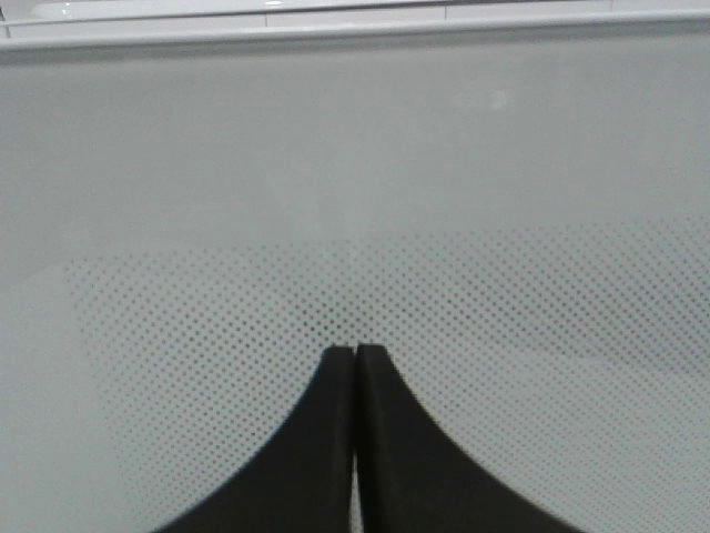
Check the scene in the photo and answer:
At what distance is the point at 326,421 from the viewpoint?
86mm

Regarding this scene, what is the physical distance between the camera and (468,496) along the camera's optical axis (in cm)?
6.5

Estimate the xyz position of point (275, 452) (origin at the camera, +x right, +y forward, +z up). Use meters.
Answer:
(-0.011, 0.077, -0.029)

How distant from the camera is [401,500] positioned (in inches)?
2.53

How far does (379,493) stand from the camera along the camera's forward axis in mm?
68

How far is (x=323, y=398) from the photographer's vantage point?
0.304 ft

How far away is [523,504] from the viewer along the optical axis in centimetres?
6.4

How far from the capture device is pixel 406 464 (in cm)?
7.3

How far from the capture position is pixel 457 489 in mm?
67

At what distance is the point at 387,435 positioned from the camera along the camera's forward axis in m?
0.081
